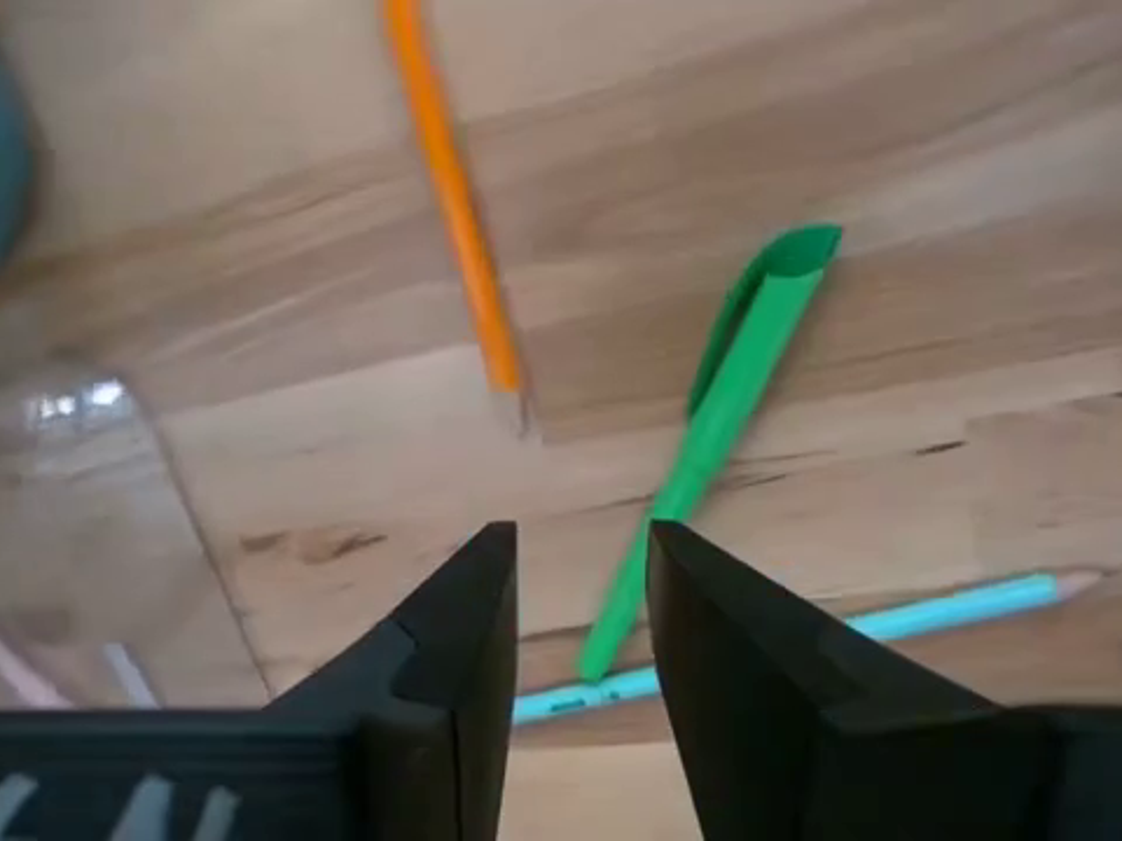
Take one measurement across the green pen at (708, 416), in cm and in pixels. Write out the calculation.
True size ≈ 13.7 cm
Endpoints: (579, 670), (805, 226)
Size in pixels = √((805 − 579)² + (670 − 226)²) = 498 px
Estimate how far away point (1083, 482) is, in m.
0.179
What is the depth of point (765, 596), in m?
0.080
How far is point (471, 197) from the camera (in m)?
0.189
